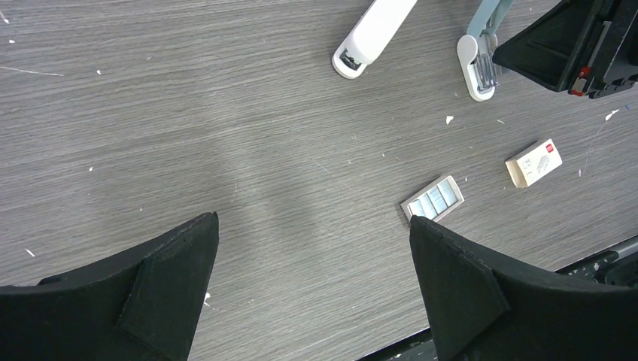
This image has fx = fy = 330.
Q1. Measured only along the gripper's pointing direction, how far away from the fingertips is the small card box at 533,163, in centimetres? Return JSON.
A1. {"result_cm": 14.8}

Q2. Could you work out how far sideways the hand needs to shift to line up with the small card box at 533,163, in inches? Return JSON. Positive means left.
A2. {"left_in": -8.9}

